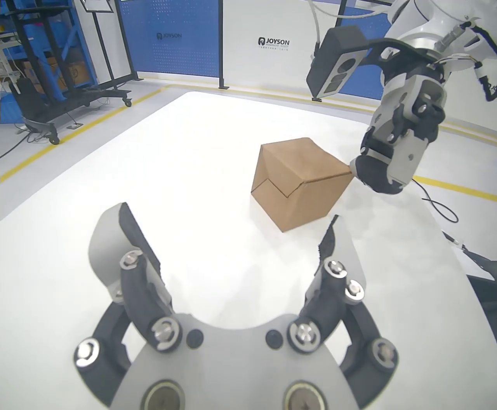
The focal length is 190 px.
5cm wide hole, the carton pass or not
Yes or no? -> No.
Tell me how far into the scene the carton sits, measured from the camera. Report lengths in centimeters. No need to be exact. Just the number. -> 19
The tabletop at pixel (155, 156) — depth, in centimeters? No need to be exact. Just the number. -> 33
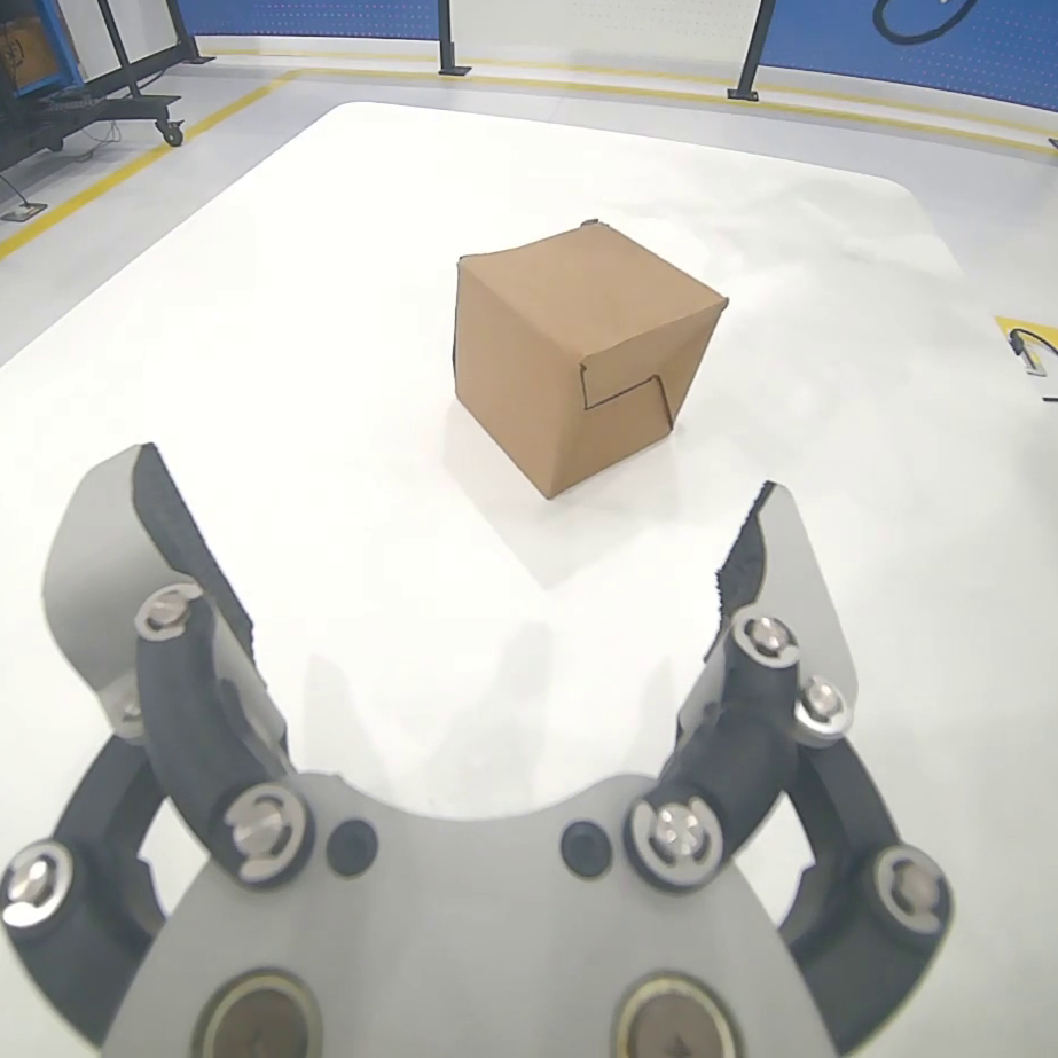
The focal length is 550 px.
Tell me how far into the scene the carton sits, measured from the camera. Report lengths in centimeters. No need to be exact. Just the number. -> 20
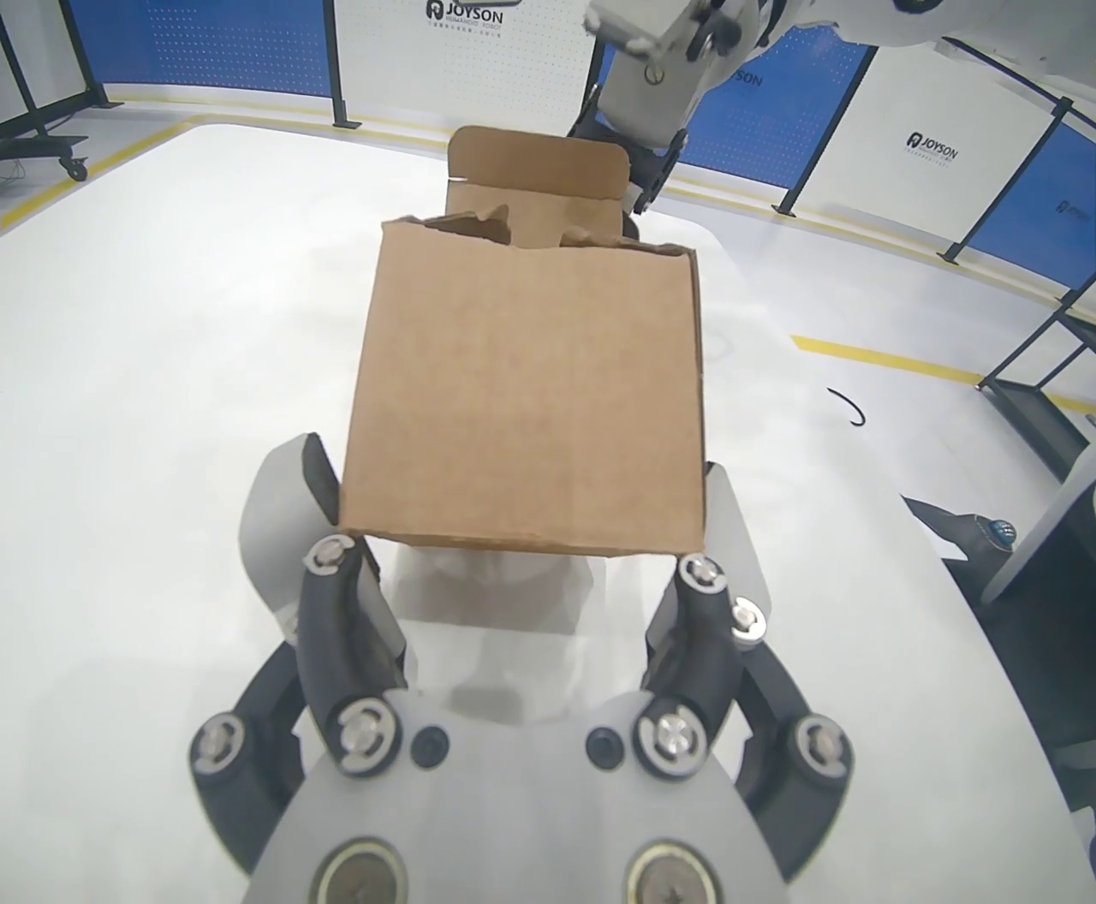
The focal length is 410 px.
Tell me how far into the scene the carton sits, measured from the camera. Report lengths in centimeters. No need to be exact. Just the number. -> 10
